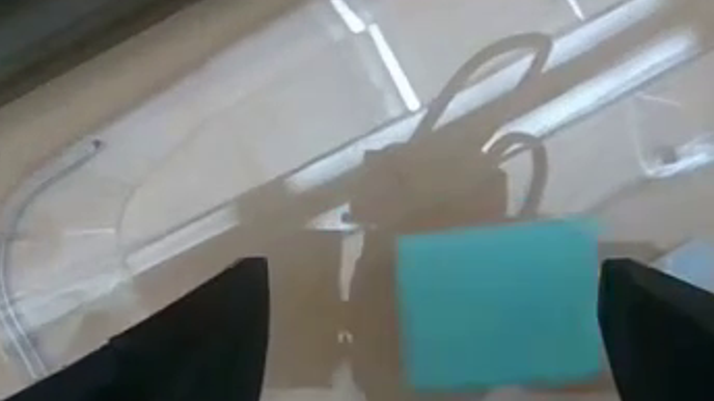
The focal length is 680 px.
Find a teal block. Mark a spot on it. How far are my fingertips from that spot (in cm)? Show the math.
Where the fingertips would meet: at (433, 302), depth ~ 11.0 cm
Teal block: at (497, 281), depth ~ 12.6 cm
Forward = object depth - fingertip depth = 12.6 - 11.0 = 1.6 cm
Right of the fingertips ~ 1.3 cm
Down from the fingertips ~ -0.1 cm
Distance = sqrt(forward**2 + right**2 + down**2) = sqrt(1.6**2 + 1.3**2 + (-0.1)**2) = 2.1 cm
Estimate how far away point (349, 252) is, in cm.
14.9
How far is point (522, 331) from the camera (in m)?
0.124
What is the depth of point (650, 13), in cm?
14.6
